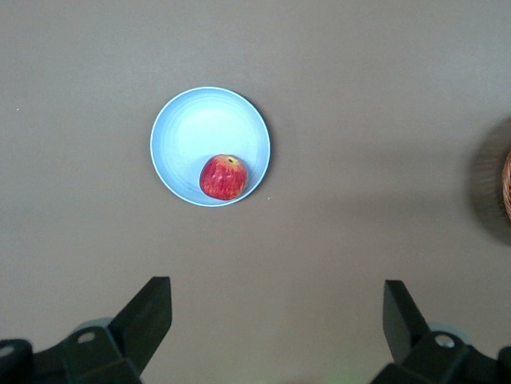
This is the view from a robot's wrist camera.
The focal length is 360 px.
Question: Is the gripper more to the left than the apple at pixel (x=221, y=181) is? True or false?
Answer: False

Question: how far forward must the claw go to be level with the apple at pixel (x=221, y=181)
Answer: 40 cm

